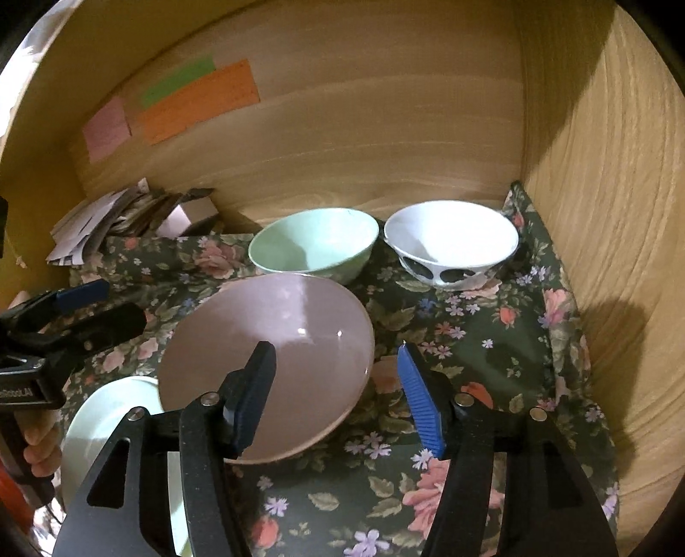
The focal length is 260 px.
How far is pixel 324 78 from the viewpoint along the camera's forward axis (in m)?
0.229

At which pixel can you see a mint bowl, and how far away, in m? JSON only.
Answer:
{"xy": [312, 244], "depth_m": 0.346}

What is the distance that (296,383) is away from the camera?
198 millimetres

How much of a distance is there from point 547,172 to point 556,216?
49mm

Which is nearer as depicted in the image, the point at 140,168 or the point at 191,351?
the point at 191,351

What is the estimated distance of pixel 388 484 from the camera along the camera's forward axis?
0.126m

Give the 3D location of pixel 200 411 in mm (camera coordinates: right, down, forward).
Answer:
(-39, 37, 63)

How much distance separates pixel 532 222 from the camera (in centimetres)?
21.8

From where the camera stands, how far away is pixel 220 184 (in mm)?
338

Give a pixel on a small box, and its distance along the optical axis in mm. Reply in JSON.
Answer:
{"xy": [189, 216], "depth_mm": 303}

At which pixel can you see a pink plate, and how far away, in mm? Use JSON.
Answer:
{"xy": [314, 371], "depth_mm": 199}

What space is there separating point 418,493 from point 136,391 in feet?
0.789

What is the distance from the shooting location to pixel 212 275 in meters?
0.342

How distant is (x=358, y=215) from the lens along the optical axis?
31.7 centimetres

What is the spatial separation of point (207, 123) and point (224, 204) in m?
0.127

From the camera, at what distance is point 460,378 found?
178mm

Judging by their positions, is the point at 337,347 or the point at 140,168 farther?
the point at 140,168

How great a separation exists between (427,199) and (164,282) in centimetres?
38.9

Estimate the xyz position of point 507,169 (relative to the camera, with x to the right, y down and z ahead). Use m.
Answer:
(0.218, -0.146, 0.259)

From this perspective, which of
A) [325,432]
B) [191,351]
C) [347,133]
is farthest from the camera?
[347,133]

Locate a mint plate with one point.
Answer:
(111, 411)
